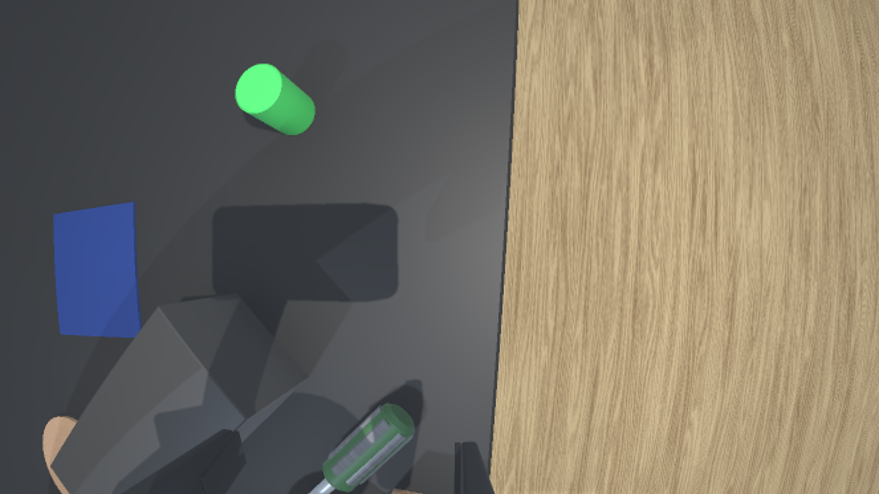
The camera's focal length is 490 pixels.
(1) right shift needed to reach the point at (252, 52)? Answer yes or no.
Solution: no
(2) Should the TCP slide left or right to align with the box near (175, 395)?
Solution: left
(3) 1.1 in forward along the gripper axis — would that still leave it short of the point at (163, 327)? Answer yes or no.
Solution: yes
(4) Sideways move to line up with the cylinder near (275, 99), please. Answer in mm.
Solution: left by 56 mm
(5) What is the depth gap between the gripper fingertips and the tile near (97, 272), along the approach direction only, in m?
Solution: 0.147 m
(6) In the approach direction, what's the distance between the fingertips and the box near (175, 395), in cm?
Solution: 5.3 cm
